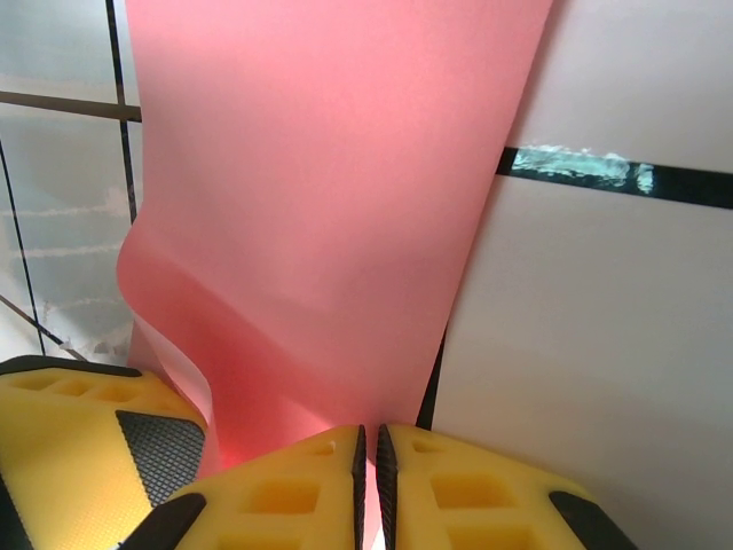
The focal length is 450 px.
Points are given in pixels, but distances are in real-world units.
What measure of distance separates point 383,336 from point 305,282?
0.020 metres

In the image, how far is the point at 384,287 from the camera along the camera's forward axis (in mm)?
83

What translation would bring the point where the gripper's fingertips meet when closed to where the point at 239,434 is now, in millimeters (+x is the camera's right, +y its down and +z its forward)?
(-36, 8, 29)

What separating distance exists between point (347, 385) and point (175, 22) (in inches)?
3.38

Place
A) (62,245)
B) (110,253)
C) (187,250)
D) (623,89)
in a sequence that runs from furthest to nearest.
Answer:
1. (62,245)
2. (110,253)
3. (187,250)
4. (623,89)

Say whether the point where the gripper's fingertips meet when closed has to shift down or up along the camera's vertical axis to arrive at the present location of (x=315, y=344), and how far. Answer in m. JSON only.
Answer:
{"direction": "up", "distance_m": 0.021}

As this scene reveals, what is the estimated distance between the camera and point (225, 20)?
8.8 centimetres

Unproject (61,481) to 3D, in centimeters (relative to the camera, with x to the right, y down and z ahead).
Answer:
(-7.6, 5.0, 11.1)

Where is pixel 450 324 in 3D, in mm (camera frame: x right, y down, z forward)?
(14, 8, 77)

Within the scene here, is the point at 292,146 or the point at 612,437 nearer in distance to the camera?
the point at 612,437

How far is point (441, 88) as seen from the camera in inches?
2.64

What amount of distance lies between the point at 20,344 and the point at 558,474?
0.268 meters

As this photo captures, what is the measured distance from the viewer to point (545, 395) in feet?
0.230

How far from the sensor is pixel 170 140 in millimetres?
109

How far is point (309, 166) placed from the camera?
85 mm

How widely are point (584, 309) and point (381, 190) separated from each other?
0.121 ft

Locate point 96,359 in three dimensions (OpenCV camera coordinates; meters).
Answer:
(-0.106, 0.031, 0.177)

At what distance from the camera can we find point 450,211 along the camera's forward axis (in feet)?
0.234

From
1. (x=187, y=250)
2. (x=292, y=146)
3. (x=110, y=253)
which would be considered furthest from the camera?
(x=110, y=253)

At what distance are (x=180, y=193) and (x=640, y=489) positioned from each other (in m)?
0.111

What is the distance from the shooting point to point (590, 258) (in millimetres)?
61

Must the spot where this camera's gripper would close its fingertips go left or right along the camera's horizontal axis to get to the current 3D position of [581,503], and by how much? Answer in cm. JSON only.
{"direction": "right", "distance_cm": 2.7}

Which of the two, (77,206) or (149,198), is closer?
(149,198)

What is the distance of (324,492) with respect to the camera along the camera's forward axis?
0.064 metres

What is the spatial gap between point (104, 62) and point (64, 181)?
0.175ft

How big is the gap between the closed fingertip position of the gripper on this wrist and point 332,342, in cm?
2.3

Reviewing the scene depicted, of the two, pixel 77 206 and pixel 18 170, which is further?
pixel 18 170
